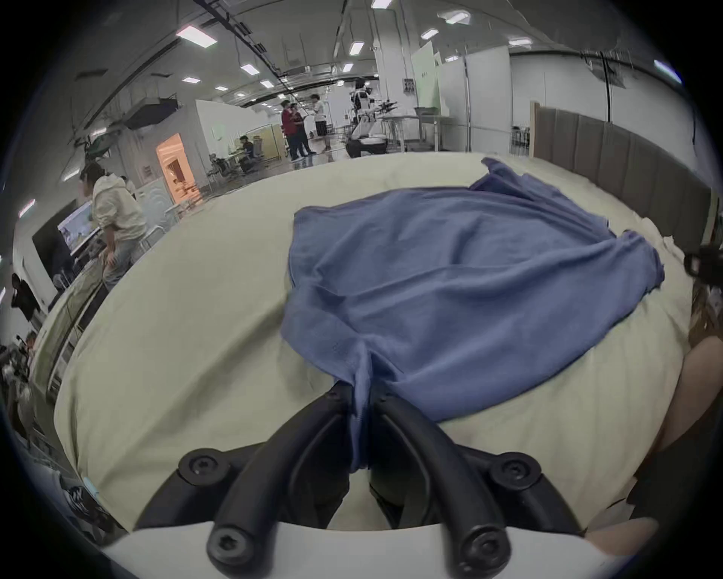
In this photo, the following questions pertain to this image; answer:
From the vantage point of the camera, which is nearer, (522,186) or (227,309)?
(227,309)

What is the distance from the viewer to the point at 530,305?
0.14m

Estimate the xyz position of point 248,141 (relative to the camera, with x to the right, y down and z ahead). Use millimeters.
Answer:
(-3241, -4257, 4602)

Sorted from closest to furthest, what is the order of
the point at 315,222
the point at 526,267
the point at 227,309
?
the point at 526,267
the point at 227,309
the point at 315,222

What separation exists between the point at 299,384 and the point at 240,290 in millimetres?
146

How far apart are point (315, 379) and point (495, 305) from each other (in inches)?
5.71

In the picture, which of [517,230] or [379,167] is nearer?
[517,230]

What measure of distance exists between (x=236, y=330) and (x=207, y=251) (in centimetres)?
26.4

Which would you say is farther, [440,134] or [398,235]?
[440,134]

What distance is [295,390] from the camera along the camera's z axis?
13.4 cm

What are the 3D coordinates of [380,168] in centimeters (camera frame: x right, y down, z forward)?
(6.1, -38.7, 60.6)

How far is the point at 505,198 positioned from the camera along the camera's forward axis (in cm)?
29.4

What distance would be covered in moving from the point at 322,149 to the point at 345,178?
6.23 metres

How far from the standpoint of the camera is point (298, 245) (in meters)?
0.27

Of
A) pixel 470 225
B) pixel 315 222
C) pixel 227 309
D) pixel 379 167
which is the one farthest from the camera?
pixel 379 167

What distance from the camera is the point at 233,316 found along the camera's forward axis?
193 mm

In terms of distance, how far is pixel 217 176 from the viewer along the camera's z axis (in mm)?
4668

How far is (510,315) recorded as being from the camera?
143 millimetres

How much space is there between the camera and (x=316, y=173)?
2.223 ft

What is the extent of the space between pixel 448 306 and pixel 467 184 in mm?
395

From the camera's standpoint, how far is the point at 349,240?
24.9 cm

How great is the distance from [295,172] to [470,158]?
732 mm

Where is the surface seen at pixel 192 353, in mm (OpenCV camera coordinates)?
(-165, 62, 161)
